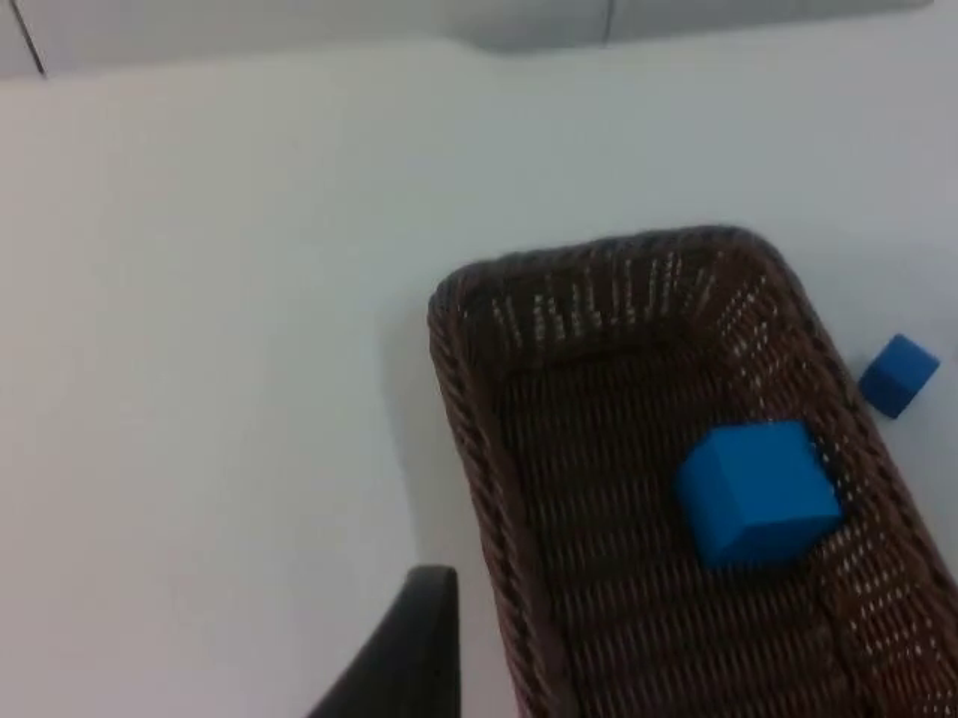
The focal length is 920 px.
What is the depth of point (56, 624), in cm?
42.5
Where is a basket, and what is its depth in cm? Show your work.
Location: (466, 421)
Edge pixels: (482, 547), (885, 448)
Apparent size = √((885 − 482)² + (547 − 448)²) = 415 px
Real size ≈ 19.2 cm
Distance = focal length × real size / apparent size = 920 × 19.2 / 415 = 42.6 cm
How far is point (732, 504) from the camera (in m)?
0.415
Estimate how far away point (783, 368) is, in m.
0.474
